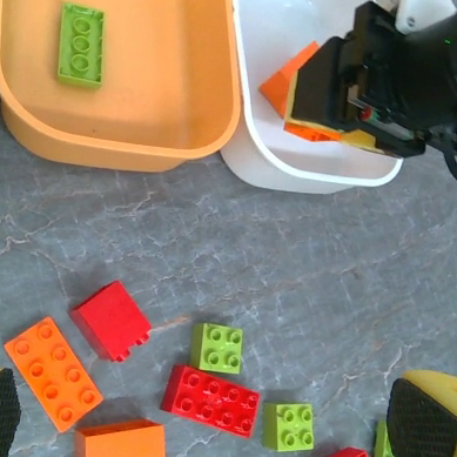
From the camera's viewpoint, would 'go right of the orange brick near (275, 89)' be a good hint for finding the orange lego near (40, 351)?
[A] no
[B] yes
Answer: [A]
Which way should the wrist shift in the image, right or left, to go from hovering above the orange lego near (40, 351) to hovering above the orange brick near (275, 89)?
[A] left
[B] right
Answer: [B]
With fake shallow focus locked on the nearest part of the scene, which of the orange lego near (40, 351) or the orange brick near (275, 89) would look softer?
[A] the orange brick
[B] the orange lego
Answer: [A]
